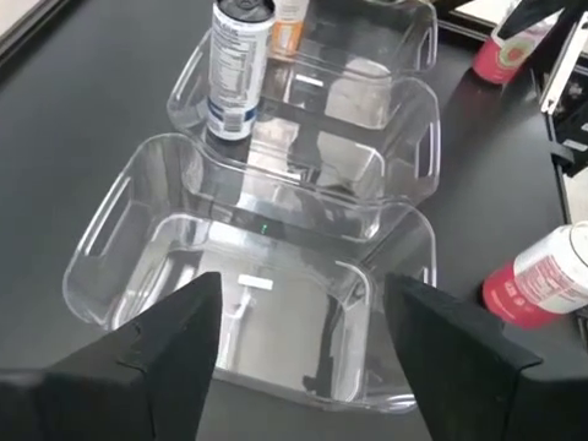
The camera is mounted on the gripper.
Left of the end effector or right of it, where's the can at [573, 268]?
Right

How much more must the gripper move forward for its fingers to be level with the can at [573, 268] in cm?
19.1 centimetres

